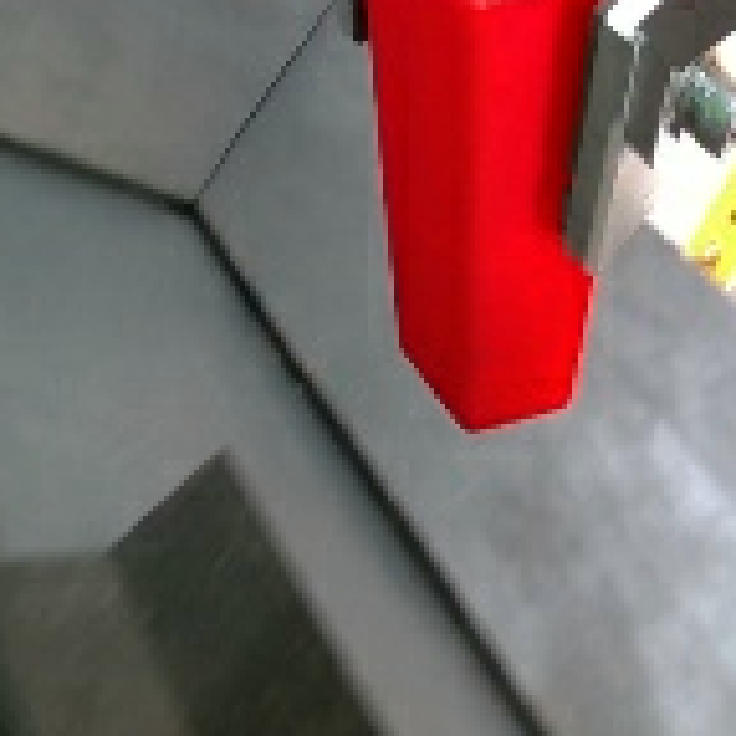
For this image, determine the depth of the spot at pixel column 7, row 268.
The spot at pixel column 7, row 268 sits about 32.7 cm away.

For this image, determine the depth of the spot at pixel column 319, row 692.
The spot at pixel column 319, row 692 sits about 21.7 cm away.

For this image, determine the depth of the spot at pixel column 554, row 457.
The spot at pixel column 554, row 457 sits about 36.8 cm away.

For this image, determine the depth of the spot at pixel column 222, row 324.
The spot at pixel column 222, row 324 sits about 40.8 cm away.

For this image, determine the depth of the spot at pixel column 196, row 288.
The spot at pixel column 196, row 288 sits about 41.9 cm away.

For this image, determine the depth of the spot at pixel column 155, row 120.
The spot at pixel column 155, row 120 sits about 44.8 cm away.

